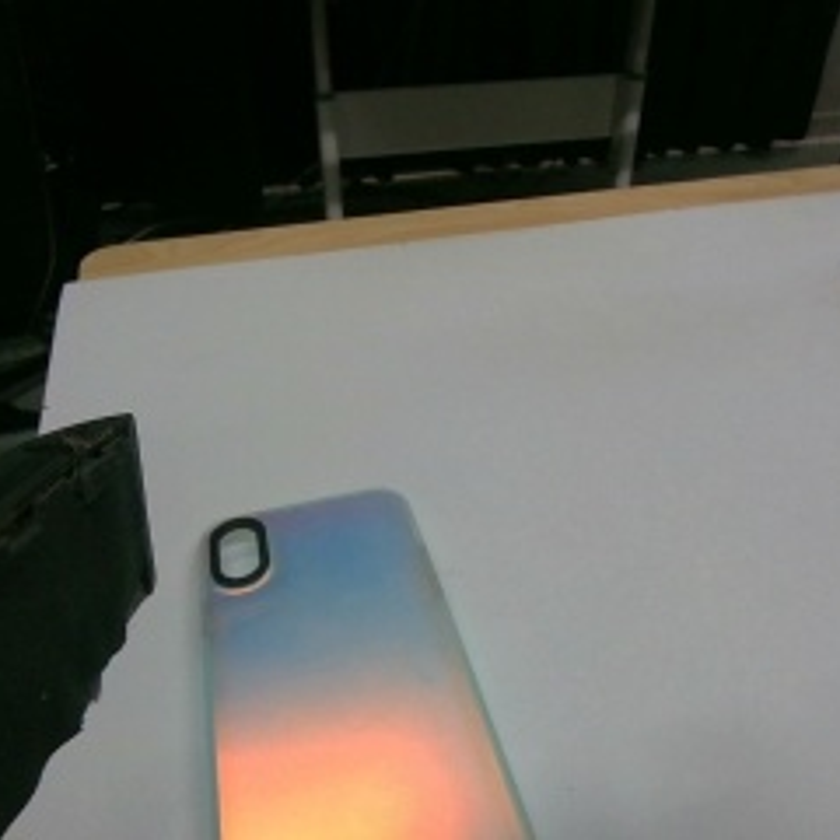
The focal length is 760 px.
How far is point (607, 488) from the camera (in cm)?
29.6
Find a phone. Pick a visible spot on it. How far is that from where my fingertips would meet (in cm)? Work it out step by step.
Where the fingertips would meet: pixel (516, 471), depth ≈ 11.4 cm
Phone: pixel (355, 743), depth ≈ 20.3 cm
Ahead = object depth − fingertip depth = 20.3 − 11.4 = 8.9 cm
Right of the fingertips ≈ -3.5 cm
Down from the fingertips ≈ 7.9 cm
Total distance = √(ahead² + right² + down²) = √(8.9² + (-3.5)² + 7.9²) = 12.4 cm
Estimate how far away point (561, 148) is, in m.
2.26
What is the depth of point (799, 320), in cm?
40.8
